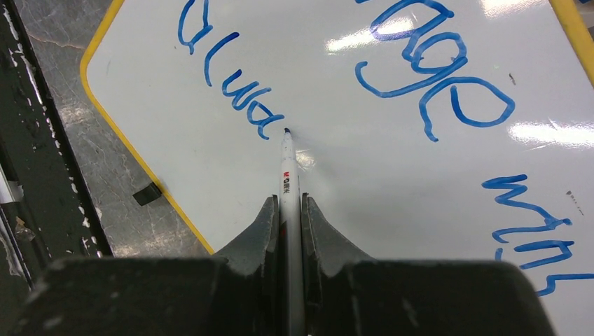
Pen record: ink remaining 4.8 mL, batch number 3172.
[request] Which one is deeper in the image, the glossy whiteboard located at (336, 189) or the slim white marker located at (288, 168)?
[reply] glossy whiteboard
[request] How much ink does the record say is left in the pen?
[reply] The record says 4.8 mL of ink is left.
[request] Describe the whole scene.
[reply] A black gripper holds a slim white marker with its tip near a white board that has a yellow edge. Blue handwritten strokes run across the board. A grey floor and a worn, dark bar are visible at the left.
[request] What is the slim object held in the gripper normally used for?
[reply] It is a marker, normally used for writing or drawing.
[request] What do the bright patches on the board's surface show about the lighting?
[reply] They are glare from bright lights reflecting off the shiny surface.
